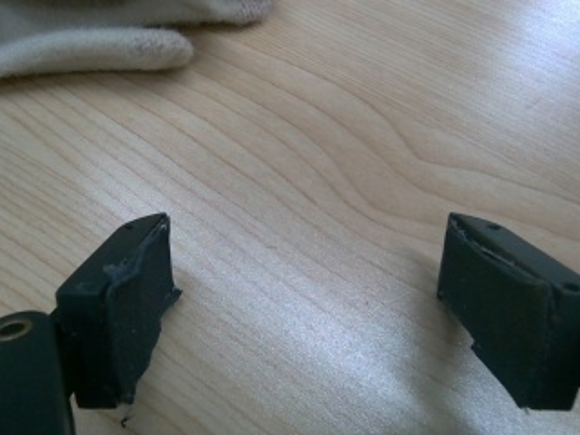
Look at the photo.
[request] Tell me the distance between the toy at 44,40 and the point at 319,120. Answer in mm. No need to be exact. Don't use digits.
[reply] One hundred millimetres
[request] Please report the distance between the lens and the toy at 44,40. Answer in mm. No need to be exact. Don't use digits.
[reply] One hundred thirty-three millimetres
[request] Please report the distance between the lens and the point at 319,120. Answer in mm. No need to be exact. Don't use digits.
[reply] One hundred thirty-seven millimetres
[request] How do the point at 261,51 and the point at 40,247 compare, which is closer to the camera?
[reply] The point at 40,247
